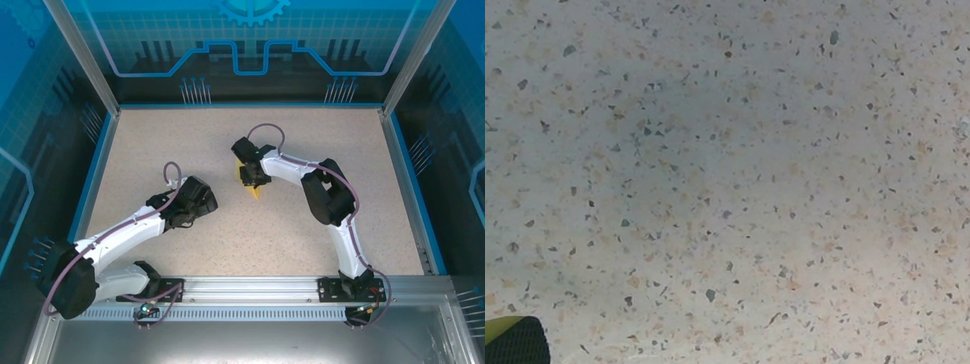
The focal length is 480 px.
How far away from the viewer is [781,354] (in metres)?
0.17

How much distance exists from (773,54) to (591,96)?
6.6 cm

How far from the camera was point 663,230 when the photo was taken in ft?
0.56

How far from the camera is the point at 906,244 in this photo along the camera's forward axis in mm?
181

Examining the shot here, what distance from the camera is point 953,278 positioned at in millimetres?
184

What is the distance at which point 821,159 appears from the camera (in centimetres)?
17.7

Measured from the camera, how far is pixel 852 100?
17.8 cm

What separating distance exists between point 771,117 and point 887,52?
5.4 cm

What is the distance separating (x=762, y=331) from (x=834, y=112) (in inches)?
3.34

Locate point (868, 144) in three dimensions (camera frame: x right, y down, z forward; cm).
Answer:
(5.4, -1.4, 17.9)

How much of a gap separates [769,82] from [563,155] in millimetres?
76

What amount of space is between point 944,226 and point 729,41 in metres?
0.11

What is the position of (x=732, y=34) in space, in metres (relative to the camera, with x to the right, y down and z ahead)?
(0.002, -0.054, 0.173)

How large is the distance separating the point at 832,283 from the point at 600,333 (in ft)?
0.27

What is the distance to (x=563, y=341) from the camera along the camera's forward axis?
0.17 m

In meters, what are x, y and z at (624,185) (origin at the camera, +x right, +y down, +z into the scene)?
(-0.035, 0.001, 0.168)

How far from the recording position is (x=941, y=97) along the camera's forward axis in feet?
0.60

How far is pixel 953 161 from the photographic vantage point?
184 mm
